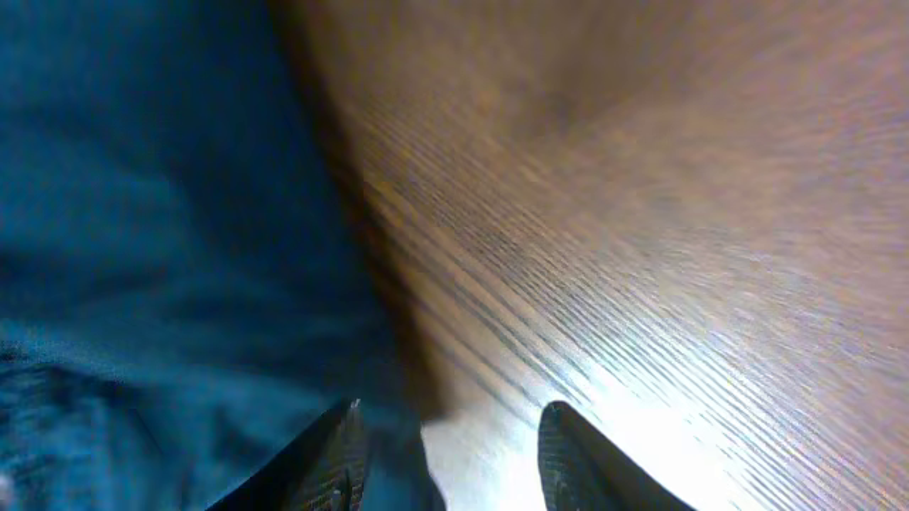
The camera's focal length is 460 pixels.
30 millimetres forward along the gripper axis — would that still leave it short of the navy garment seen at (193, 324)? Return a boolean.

True

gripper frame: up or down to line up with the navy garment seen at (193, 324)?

down

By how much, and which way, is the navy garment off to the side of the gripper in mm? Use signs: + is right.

-93

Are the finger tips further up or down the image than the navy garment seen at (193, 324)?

Down

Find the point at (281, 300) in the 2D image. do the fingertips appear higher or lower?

Lower

